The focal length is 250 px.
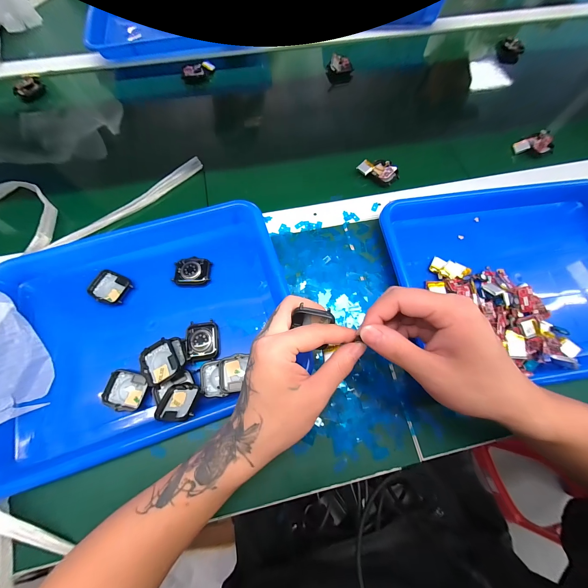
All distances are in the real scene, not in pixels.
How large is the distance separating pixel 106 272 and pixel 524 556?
119.1cm

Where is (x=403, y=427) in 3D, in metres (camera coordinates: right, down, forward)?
(0.121, 0.148, 0.277)

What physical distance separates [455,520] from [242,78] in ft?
2.73

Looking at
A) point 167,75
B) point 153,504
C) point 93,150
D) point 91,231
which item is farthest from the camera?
point 93,150

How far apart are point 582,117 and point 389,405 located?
4.639 feet

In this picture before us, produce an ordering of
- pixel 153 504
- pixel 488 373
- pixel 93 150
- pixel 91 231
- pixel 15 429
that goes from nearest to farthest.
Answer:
pixel 488 373, pixel 153 504, pixel 15 429, pixel 91 231, pixel 93 150

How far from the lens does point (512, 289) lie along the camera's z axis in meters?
0.30

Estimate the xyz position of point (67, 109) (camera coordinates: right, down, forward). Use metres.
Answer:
(-0.556, -0.453, 0.613)

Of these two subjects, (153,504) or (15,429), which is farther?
(15,429)

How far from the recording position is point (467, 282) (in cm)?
30.1

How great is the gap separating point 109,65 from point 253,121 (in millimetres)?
382

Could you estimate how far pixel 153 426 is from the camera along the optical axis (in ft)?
0.83

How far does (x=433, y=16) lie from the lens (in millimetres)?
516

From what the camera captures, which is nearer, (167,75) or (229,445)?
(229,445)

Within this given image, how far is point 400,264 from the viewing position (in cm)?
30.8

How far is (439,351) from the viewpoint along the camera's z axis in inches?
7.12

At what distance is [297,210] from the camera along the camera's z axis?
368 millimetres

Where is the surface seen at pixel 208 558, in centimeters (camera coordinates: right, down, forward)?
(-23.2, 72.0, 68.2)

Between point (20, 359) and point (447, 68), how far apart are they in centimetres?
138.7

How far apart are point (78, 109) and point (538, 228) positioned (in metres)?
1.04

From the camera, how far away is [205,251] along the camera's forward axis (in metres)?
0.33

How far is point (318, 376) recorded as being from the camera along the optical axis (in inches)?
7.58

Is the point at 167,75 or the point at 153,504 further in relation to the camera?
the point at 167,75
